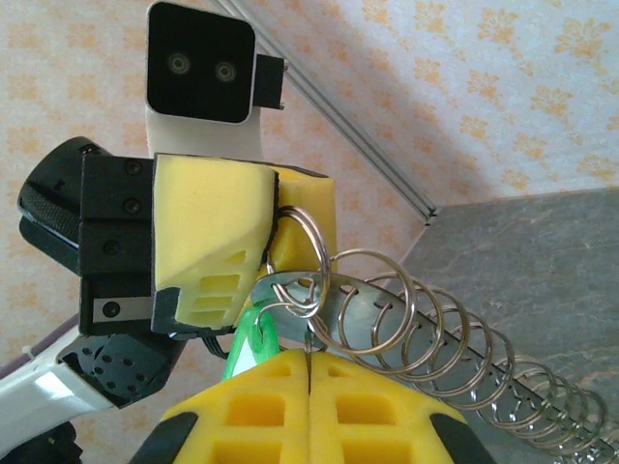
Can you tell me which is farther away, the point at x=506, y=33 or the point at x=240, y=383?
the point at x=506, y=33
Please tell me whether the point at x=277, y=24 or the point at x=489, y=89 is farther from the camera.
the point at x=277, y=24
Please identify which of the point at x=510, y=50 and the point at x=278, y=234 is nearest the camera.
the point at x=278, y=234
Work out how far the point at x=97, y=369 is from the camera's viewpoint.
10.2 in
The point at x=506, y=33 is how far from the point at x=240, y=383?
21.3 in
Roughly how far is the point at x=489, y=89 from the point at x=278, y=234 in the actual scene?
22.4 in
